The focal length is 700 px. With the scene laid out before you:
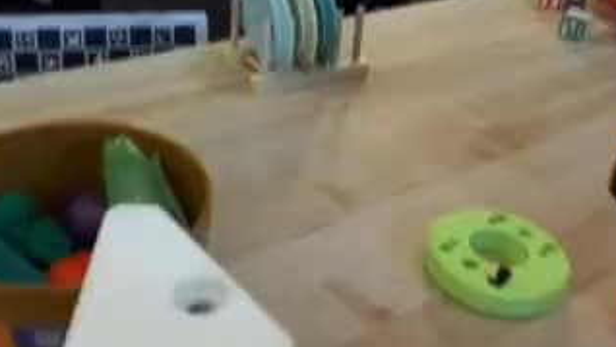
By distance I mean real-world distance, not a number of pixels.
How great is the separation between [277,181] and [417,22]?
0.401 meters

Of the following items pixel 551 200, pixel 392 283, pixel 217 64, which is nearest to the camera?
pixel 392 283

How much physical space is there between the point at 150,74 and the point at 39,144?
29.2cm

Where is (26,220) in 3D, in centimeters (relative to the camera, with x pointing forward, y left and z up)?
(35.7, 14.3, -2.3)

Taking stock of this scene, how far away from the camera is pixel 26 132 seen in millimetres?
376

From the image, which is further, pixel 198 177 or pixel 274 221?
pixel 274 221

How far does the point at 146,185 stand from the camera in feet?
1.172

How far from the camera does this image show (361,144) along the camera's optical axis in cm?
59.0

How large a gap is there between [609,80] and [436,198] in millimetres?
336

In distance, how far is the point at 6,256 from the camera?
31.4 cm

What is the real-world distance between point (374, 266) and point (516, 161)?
7.75 inches

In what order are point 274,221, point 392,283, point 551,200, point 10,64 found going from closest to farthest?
1. point 392,283
2. point 274,221
3. point 551,200
4. point 10,64

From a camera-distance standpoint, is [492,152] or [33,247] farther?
[492,152]

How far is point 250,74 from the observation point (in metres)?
0.683

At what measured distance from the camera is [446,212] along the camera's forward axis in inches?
20.34

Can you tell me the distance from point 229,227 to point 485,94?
33.5 centimetres

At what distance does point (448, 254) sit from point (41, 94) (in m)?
0.380

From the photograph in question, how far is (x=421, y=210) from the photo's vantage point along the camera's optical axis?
1.693ft

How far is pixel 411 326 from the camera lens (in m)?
0.416

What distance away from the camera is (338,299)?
429 millimetres

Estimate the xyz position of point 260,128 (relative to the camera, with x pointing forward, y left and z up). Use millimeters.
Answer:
(596, 40, 38)

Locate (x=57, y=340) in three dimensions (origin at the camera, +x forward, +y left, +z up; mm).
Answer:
(294, 103, -68)

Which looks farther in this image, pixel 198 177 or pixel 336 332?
pixel 336 332
